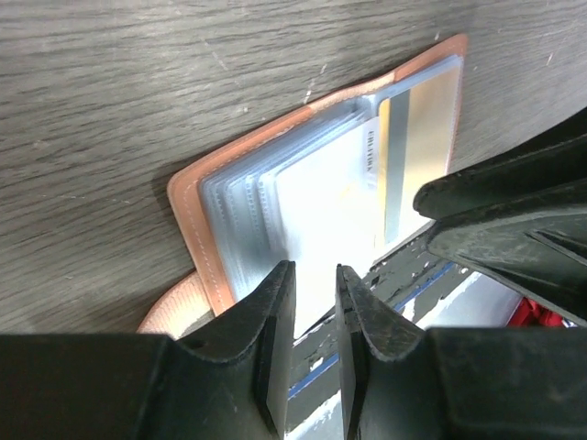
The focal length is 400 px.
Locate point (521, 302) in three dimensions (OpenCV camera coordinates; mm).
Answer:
(414, 149, 687)

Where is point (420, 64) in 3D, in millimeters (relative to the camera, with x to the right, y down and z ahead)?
(56, -68, 171)

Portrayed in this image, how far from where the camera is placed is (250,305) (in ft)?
0.327

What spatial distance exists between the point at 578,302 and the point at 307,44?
0.143 m

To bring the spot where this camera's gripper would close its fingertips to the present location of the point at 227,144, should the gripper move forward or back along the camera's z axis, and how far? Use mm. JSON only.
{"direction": "back", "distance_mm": 22}

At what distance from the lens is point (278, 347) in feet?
0.298

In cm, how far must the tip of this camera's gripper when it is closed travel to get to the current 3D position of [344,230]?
3.0

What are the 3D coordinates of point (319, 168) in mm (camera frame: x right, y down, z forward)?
(10, -18, 140)

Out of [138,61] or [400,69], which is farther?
[400,69]

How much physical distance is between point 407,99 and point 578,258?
0.294 ft

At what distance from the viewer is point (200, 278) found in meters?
0.144

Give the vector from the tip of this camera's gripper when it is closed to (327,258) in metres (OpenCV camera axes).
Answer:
(0.007, -0.002, 0.023)

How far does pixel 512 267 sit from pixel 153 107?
0.137 metres

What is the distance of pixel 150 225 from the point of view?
124 millimetres

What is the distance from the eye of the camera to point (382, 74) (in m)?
0.158

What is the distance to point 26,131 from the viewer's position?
92 millimetres

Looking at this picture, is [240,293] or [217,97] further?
[240,293]

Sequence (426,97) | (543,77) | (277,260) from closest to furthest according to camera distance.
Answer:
(277,260) → (426,97) → (543,77)

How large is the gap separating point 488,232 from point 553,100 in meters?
0.259

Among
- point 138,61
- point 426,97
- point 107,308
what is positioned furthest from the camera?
point 426,97

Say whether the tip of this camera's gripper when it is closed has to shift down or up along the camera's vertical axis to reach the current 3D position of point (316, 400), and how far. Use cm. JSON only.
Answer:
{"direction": "down", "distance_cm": 10.4}

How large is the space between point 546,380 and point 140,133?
10.6 centimetres

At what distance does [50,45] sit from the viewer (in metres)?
0.088

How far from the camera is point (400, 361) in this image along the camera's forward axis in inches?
1.67

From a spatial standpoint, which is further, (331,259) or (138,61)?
(331,259)

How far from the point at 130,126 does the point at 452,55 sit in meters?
0.148

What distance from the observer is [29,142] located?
0.307ft
